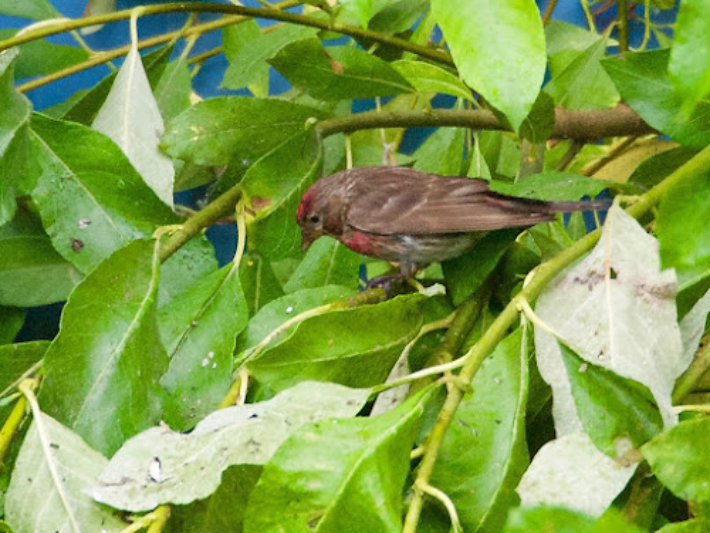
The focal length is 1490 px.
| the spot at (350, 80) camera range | 0.57 m. |
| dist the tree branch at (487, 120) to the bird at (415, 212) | 0.05 m. |
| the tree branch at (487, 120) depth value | 0.61 m. |
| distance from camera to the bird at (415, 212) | 0.59 m. |
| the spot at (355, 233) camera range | 0.62 m. |
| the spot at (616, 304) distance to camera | 0.47 m. |
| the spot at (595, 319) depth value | 0.48 m. |
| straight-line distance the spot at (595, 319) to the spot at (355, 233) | 0.17 m. |
